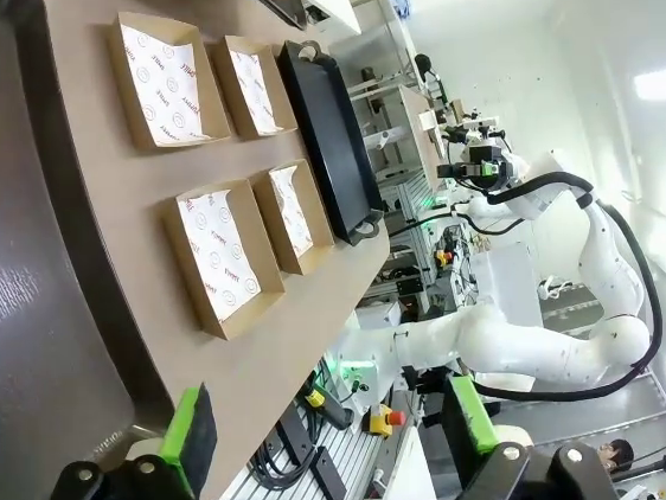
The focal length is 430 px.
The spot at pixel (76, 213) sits 27.5 centimetres from the camera.
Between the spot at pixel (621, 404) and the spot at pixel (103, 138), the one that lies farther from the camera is the spot at pixel (621, 404).
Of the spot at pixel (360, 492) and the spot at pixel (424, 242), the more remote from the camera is the spot at pixel (424, 242).
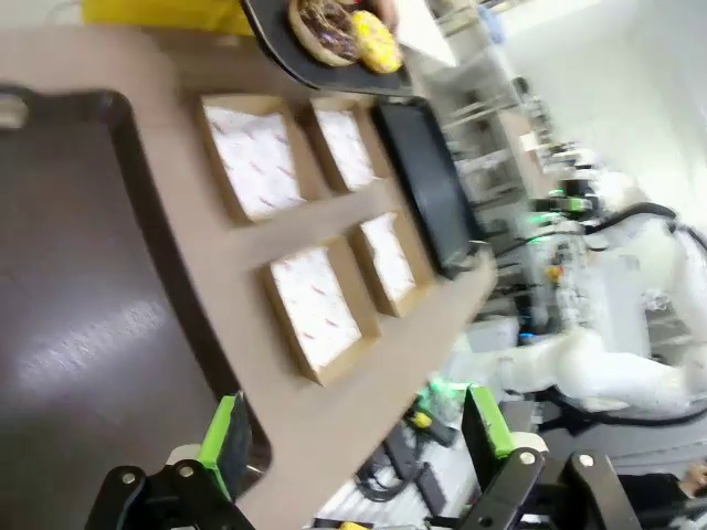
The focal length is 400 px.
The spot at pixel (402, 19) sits 106.8 centimetres from the camera.
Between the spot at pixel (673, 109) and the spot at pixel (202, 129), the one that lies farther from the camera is the spot at pixel (673, 109).
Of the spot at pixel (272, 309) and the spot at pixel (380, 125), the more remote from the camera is the spot at pixel (380, 125).
